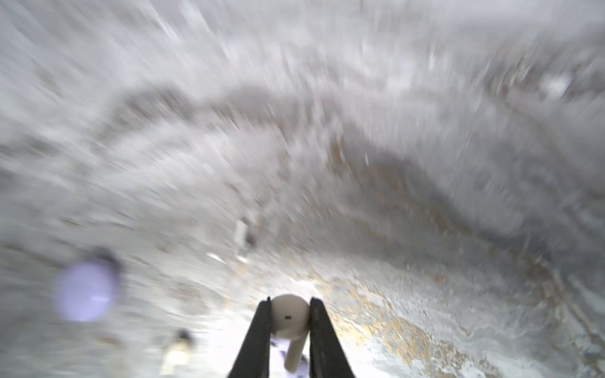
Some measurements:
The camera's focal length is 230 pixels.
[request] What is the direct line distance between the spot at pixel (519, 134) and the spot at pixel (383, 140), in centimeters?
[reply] That's roughly 11.2cm.
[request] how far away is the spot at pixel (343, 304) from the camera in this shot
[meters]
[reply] That's 0.191m.
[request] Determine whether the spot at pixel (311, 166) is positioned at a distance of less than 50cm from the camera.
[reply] Yes.
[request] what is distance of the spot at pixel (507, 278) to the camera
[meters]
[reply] 0.187m or so.
